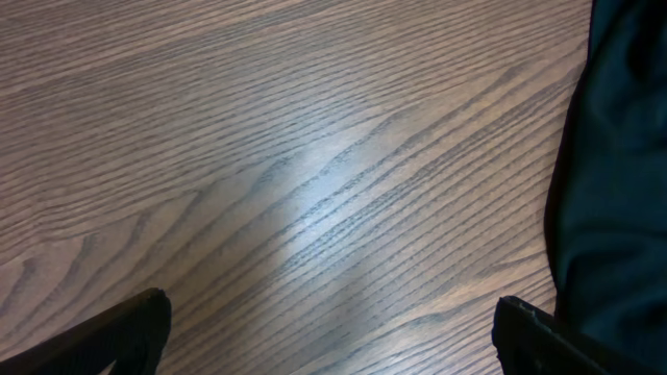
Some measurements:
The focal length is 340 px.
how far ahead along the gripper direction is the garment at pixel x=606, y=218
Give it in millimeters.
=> roughly 130 mm
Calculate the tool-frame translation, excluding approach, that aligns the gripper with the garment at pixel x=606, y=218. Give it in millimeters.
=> 190 mm right; 49 mm down
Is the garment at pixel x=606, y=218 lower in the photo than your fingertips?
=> no
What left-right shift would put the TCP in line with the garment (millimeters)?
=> 190 mm right
